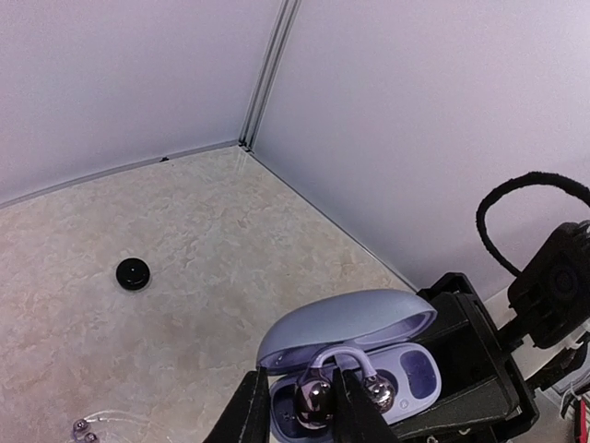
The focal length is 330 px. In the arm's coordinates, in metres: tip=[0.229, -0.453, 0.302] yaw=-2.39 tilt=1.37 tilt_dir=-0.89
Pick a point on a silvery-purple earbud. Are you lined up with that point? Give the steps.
Silvery-purple earbud: pixel (314, 399)
Going straight down, the gripper lands at: (300, 383)
Gap right in the image ≈ 0.001 m
Gap up in the image ≈ -0.009 m
Image right, in the arm's axes = (cos(yaw), sin(yaw)) = (cos(-2.39), sin(-2.39)) = (-0.731, -0.683)
Image up, in the arm's axes = (-sin(yaw), cos(yaw)) = (0.683, -0.731)
Move = gap right * image right + gap up * image up = 0.001 * (-0.731, -0.683) + (-0.009) * (0.683, -0.731) = (-0.007, 0.006) m
New position = tip + move = (0.229, -0.453) + (-0.007, 0.006) = (0.222, -0.447) m
Distance to move = sqrt((-0.007)^2 + 0.006^2) = 0.009 m
Lined up (within 0.02 m)? 0.009 < 0.02, so yes
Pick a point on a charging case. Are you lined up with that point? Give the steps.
Charging case: pixel (378, 320)
Going straight down, the gripper lands at: (300, 383)
Gap right in the image ≈ 0.017 m
Gap up in the image ≈ 0.013 m
Image right, in the arm's axes = (cos(yaw), sin(yaw)) = (cos(-2.39), sin(-2.39)) = (-0.731, -0.683)
Image up, in the arm's axes = (-sin(yaw), cos(yaw)) = (0.683, -0.731)
Move = gap right * image right + gap up * image up = 0.017 * (-0.731, -0.683) + 0.013 * (0.683, -0.731) = (-0.004, -0.021) m
New position = tip + move = (0.229, -0.453) + (-0.004, -0.021) = (0.225, -0.474) m
Distance to move = sqrt((-0.004)^2 + (-0.021)^2) = 0.021 m
Lined up (within 0.02 m)? 0.021 >= 0.02, so no
